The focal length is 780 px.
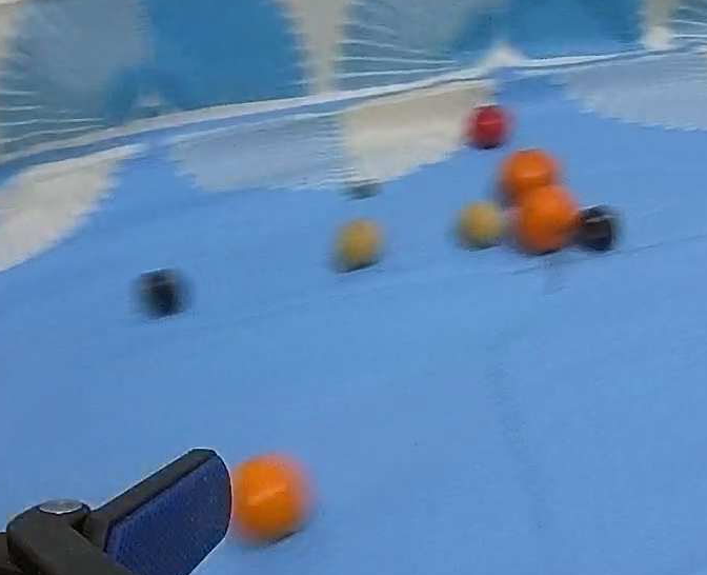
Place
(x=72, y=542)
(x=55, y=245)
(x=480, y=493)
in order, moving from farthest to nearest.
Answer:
(x=55, y=245) > (x=480, y=493) > (x=72, y=542)

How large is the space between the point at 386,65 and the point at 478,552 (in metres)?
0.436

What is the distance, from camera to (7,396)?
0.445m

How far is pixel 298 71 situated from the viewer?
63.4 centimetres

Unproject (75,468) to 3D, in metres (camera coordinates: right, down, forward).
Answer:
(-0.150, 0.094, 0.394)

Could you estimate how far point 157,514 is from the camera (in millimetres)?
109

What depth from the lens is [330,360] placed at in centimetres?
42.2

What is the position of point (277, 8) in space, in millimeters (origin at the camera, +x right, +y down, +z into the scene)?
(-66, -222, 608)

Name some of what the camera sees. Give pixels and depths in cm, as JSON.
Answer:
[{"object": "dark fruit", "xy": [597, 227], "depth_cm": 44.4}, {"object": "red fruit", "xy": [488, 124], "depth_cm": 54.8}, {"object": "yellowish fruit", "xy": [479, 224], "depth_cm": 46.8}]

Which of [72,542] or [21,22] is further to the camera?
[21,22]

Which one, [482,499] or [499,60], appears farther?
[499,60]

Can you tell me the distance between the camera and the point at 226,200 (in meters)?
0.555

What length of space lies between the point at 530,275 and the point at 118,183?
0.332m

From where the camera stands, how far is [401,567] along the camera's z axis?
320 mm

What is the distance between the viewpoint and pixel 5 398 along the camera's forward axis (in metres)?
0.443

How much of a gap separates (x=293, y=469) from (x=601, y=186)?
0.941 feet

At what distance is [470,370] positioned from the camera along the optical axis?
0.399 m

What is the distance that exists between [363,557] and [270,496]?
0.156 ft
